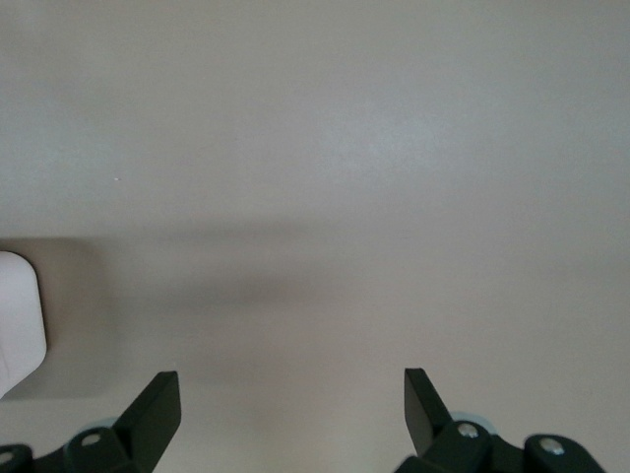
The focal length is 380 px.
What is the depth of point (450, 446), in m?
0.099
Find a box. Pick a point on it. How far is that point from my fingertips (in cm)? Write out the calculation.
Where the fingertips would meet: pixel (292, 376), depth ≈ 16.4 cm
Box: pixel (20, 326), depth ≈ 52.0 cm
Ahead = object depth - fingertip depth = 52.0 - 16.4 = 35.6 cm
Right of the fingertips ≈ -39.9 cm
Down from the fingertips ≈ 6.2 cm
Total distance = √(ahead² + right² + down²) = √(35.6² + (-39.9)² + 6.2²) = 53.8 cm
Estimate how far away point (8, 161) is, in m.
0.549
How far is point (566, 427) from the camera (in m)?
0.603
